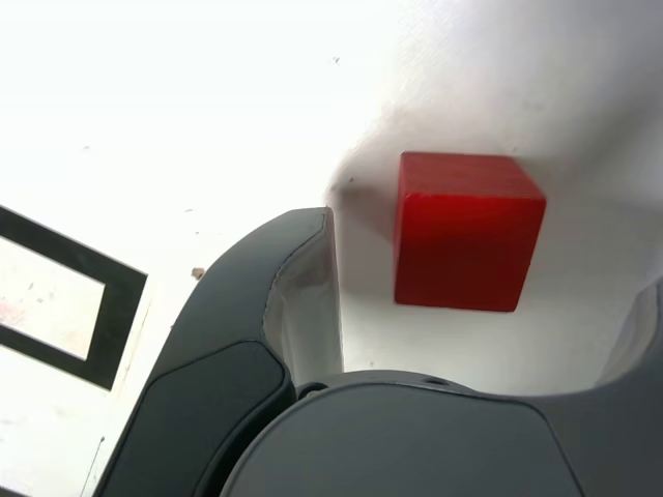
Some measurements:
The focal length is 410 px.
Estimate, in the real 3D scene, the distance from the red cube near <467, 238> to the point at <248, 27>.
approx. 0.100 m
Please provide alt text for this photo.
A glossy red block rests on a white surface between the dark grey fingers of a gripper.
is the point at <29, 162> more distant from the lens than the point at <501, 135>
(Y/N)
Y
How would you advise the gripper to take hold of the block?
The gripper should centre the block between its fingers and close gently on two opposite faces.
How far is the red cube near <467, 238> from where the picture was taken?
approx. 0.119 m
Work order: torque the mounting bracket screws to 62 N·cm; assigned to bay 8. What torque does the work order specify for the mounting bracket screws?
The work order specifies a torque of 62 N·cm.
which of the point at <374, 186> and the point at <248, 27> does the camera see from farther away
the point at <374, 186>
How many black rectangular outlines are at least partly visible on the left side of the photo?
One outline.
